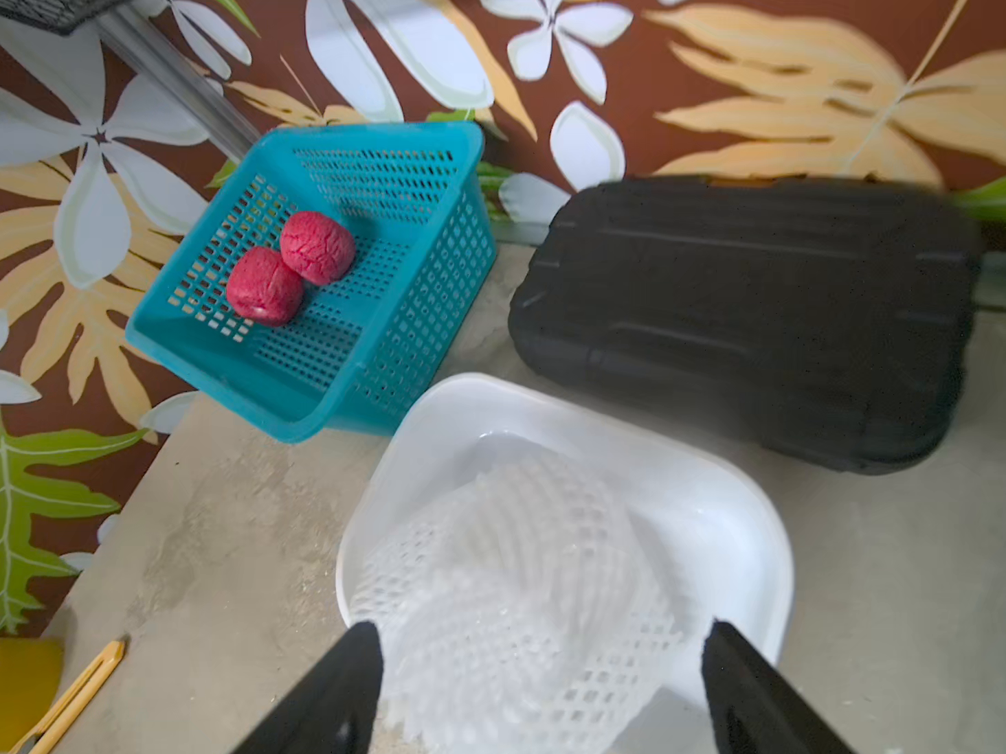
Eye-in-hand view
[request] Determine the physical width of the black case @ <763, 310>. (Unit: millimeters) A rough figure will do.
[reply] roughly 141 mm
